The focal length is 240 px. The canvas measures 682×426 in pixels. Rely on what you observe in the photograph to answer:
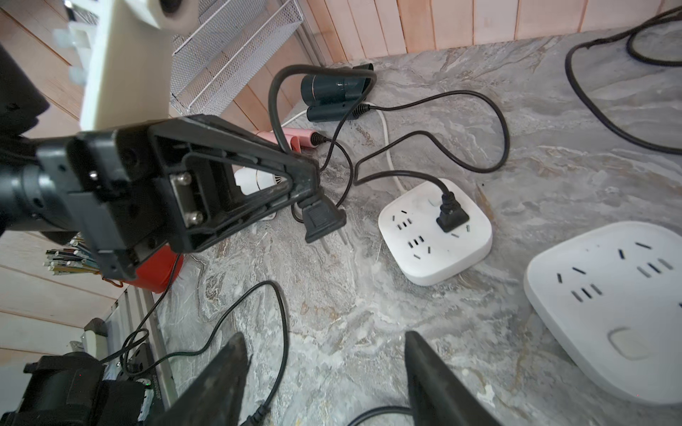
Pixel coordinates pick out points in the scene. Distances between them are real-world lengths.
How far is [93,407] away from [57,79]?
51.1 cm

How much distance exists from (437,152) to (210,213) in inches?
12.35

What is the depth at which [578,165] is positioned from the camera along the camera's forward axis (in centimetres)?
24.4

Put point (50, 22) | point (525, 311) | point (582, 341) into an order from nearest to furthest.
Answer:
point (582, 341)
point (525, 311)
point (50, 22)

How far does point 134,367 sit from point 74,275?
11.12 inches

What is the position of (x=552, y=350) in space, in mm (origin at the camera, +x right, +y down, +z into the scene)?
(179, 104, 188)

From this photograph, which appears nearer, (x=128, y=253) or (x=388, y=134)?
(x=128, y=253)

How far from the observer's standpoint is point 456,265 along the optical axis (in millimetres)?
230

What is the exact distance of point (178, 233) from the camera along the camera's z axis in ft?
0.416

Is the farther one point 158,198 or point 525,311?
point 525,311

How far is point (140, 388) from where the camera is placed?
34.6cm

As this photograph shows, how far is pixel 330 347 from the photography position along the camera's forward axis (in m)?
0.273

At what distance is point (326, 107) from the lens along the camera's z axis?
50.0 cm

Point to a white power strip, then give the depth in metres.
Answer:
(435, 233), 0.250 metres

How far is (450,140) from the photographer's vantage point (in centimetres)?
33.8

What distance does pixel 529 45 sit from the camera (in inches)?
13.96

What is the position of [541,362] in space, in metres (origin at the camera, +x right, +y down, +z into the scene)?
(0.170, 0.113, 0.188)

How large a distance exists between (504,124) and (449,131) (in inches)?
2.56
